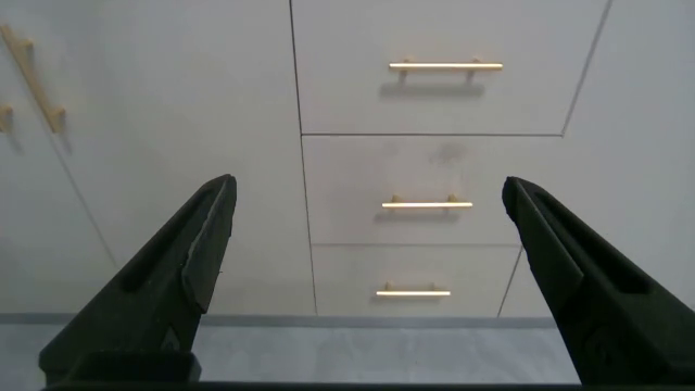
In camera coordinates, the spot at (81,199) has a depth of 626 millimeters.
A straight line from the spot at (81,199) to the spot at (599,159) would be 865 millimeters long.
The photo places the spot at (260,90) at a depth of 500 millimeters.
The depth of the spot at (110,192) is 614 millimeters.
